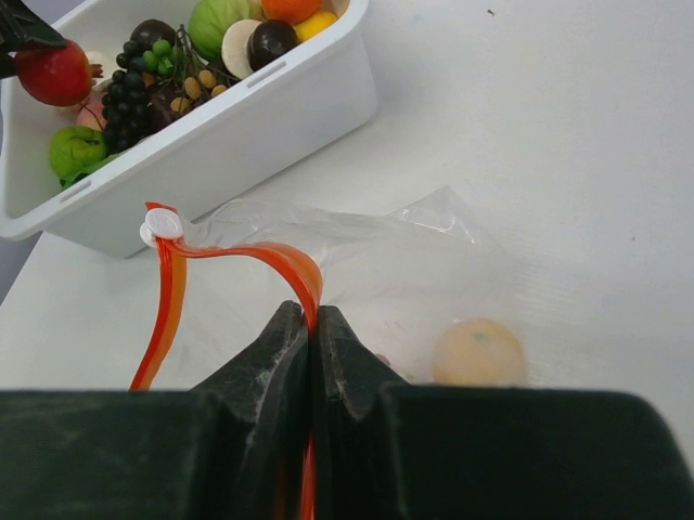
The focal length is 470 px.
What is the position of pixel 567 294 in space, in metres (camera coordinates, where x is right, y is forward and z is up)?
(0.175, 0.383, -0.027)

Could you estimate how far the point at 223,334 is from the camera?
454 mm

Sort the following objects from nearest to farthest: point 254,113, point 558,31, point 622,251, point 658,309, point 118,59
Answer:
1. point 658,309
2. point 622,251
3. point 254,113
4. point 558,31
5. point 118,59

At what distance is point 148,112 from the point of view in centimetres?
54.9

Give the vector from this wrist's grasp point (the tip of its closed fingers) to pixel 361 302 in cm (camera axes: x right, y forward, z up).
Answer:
(2.4, 25.8, -1.9)

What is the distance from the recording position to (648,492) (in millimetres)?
32

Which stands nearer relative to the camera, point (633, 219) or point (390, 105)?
point (633, 219)

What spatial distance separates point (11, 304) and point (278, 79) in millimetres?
505

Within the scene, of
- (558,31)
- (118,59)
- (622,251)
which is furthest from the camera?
(118,59)

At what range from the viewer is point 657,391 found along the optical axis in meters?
0.338

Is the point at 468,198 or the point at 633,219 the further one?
the point at 468,198

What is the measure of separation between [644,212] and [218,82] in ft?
1.482

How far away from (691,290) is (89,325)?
1.956 feet

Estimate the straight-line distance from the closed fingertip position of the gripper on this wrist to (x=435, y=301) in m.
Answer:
0.251

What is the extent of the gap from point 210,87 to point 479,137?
0.305 metres

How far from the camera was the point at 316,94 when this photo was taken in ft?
1.436

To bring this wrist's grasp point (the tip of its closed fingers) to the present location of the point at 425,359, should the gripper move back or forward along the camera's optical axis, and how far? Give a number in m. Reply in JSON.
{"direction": "forward", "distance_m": 0.223}

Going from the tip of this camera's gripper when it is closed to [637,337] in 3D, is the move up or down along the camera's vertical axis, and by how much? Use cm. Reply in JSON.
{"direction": "down", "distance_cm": 3.9}

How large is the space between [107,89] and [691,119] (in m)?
0.617

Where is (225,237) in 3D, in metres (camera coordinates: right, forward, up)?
(-0.138, 0.518, 0.025)

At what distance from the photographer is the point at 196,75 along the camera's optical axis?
53.7cm

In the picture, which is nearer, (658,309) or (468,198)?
(658,309)

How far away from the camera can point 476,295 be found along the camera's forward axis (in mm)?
388

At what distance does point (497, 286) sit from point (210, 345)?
27.5 centimetres

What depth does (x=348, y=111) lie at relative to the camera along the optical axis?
47.8 centimetres

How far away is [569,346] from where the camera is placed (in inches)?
14.46

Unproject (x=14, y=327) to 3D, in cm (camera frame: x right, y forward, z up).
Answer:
(-43.9, 58.6, -9.0)
